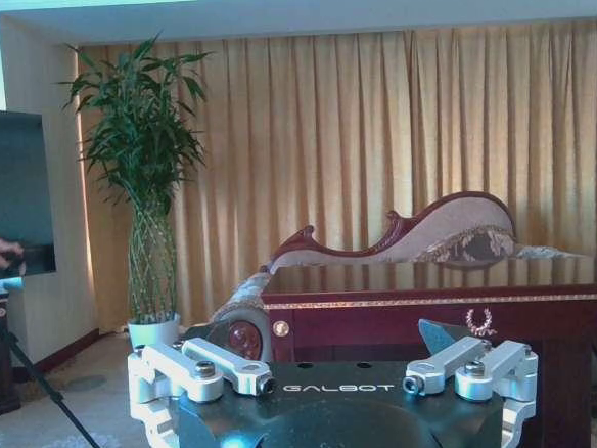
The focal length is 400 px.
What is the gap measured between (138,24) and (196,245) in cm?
163.1

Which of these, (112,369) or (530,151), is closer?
(112,369)

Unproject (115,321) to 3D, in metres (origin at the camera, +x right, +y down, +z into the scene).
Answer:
(-1.524, 0.813, 3.339)

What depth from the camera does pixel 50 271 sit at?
2436 mm

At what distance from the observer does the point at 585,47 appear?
3097 millimetres

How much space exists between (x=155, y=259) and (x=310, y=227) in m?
1.07

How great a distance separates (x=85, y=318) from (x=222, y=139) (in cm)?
179.3

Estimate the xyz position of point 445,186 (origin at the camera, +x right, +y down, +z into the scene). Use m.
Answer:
(1.177, -0.299, 3.208)

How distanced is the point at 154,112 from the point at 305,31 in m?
1.31

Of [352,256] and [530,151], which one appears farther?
[530,151]

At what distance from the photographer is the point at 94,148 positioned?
8.155ft

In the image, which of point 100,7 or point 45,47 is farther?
point 45,47

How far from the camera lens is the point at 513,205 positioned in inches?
124.69

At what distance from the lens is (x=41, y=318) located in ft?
8.81

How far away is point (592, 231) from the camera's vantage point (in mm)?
3147

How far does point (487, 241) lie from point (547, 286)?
1.39m

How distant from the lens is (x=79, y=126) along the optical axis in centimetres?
324.8

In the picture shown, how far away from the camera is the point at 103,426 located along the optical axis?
2.02 metres

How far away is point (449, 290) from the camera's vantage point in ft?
3.55

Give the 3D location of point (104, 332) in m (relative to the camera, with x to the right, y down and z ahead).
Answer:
(-1.611, 0.907, 3.338)

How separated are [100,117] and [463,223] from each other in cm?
282.8
